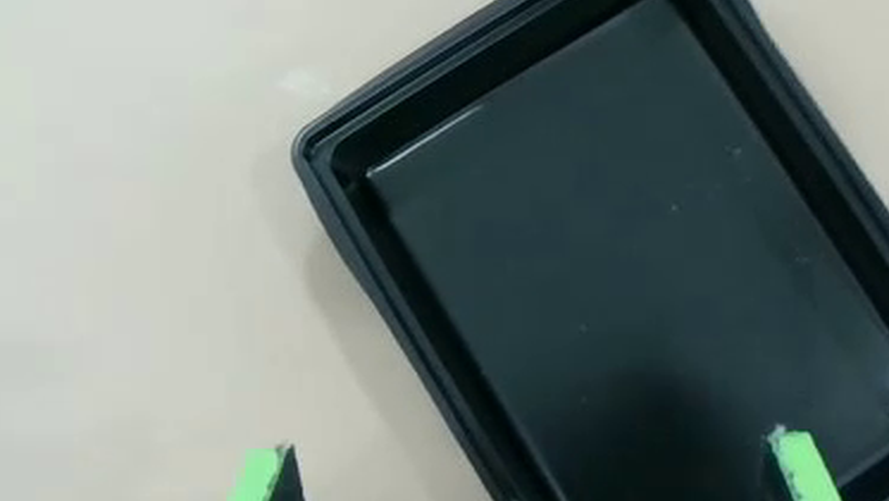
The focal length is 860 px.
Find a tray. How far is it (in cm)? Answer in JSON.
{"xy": [618, 242], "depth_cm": 26.5}
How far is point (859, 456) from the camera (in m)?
0.245
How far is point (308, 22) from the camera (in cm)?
29.1
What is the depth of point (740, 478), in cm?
24.8
